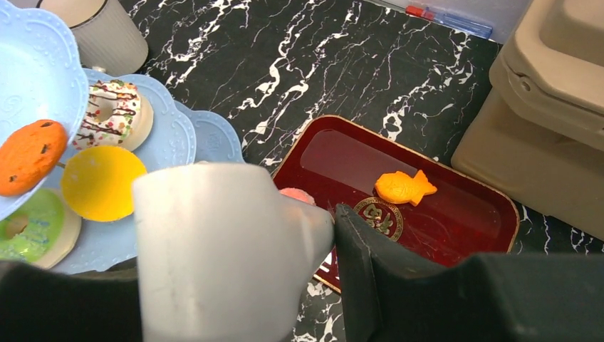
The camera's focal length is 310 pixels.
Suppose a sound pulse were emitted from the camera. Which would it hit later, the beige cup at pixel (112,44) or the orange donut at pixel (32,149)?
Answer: the beige cup
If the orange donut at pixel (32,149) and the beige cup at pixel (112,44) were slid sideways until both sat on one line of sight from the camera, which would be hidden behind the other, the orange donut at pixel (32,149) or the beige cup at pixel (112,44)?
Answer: the beige cup
